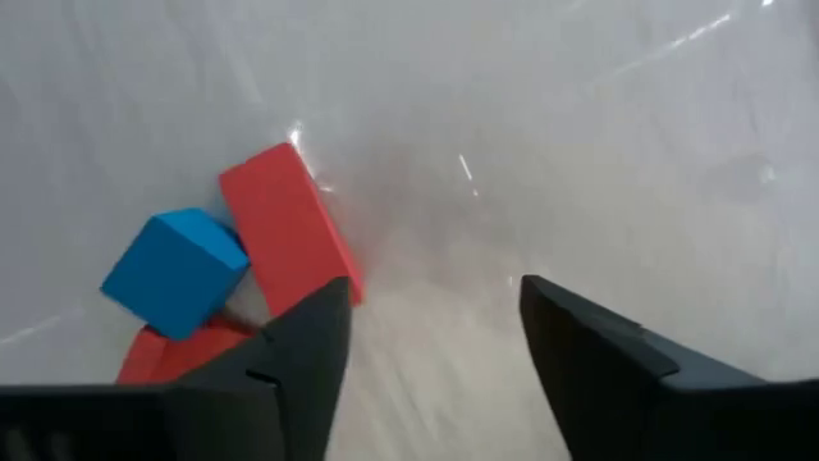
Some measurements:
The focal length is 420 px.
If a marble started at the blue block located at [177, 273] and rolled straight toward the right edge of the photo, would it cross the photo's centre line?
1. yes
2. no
1
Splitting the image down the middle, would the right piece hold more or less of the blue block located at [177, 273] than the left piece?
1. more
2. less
2
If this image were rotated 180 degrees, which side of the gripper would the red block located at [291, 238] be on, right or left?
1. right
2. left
1
